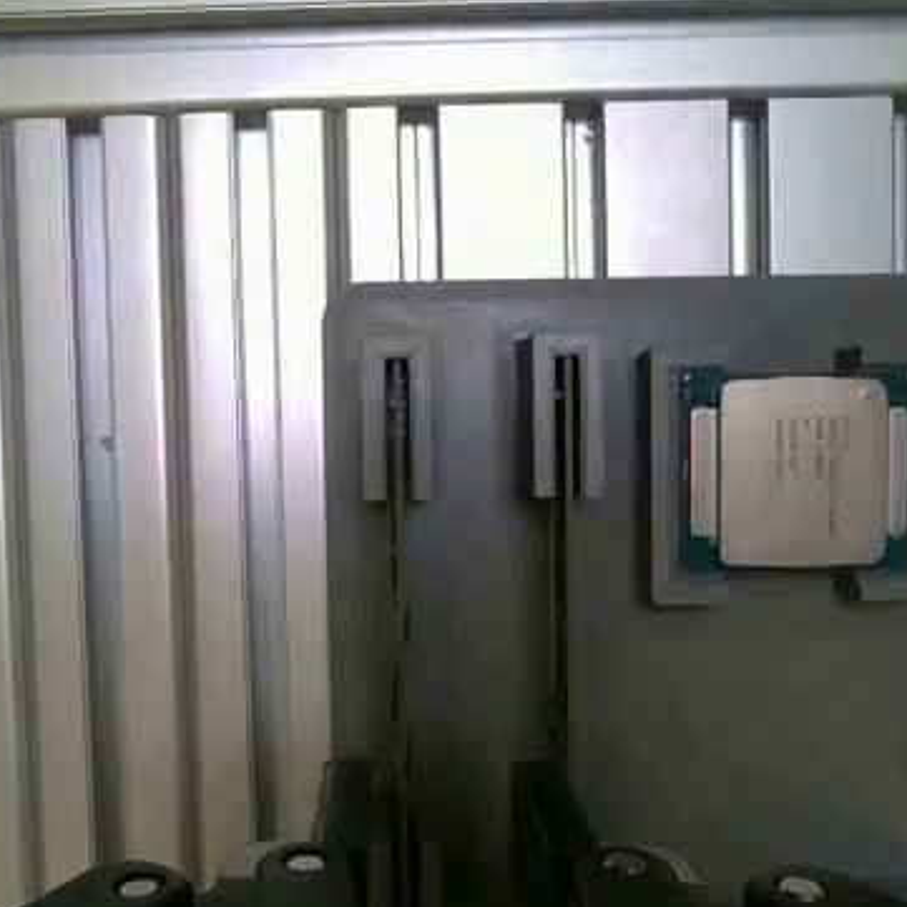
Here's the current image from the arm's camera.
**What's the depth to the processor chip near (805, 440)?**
about 21.8 centimetres

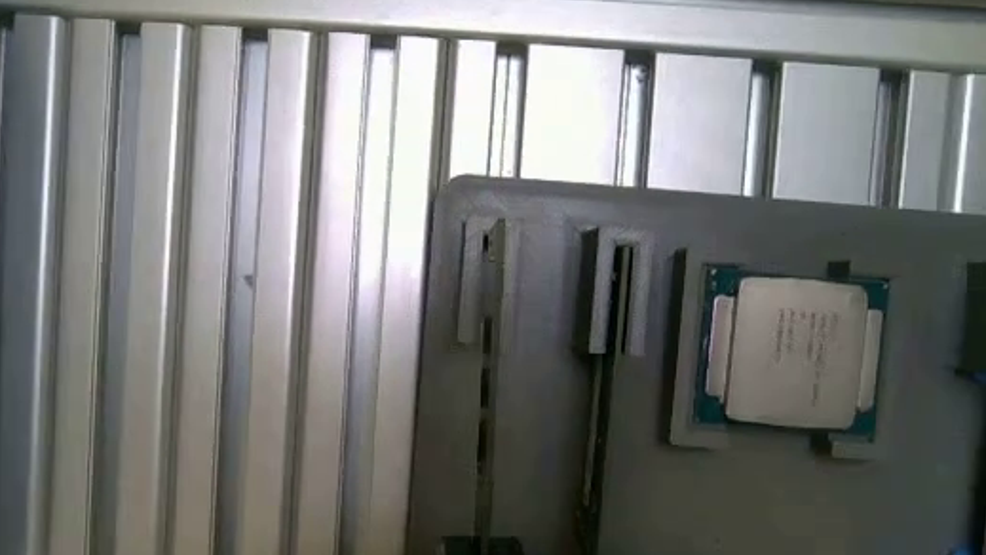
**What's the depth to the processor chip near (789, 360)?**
about 21.0 centimetres

